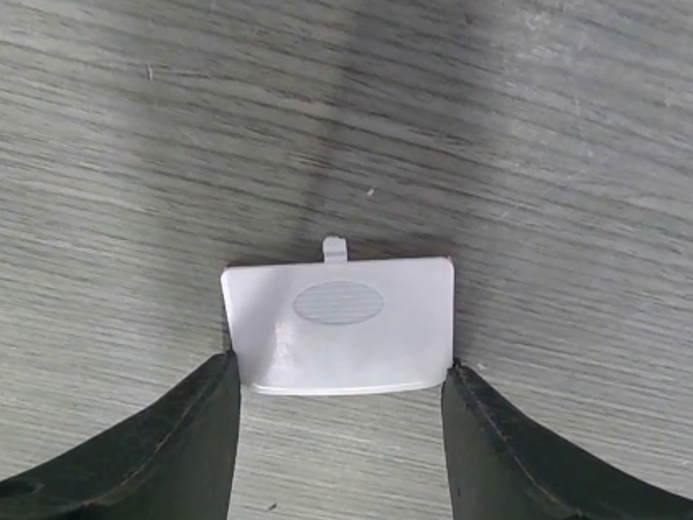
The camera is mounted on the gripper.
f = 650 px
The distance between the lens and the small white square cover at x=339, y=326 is 140 mm.
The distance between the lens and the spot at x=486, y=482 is 95 mm.
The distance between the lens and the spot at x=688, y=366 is 152 mm.
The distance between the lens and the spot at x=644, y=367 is 152 mm.
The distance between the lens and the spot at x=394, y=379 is 146 mm.
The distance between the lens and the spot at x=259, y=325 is 141 mm.
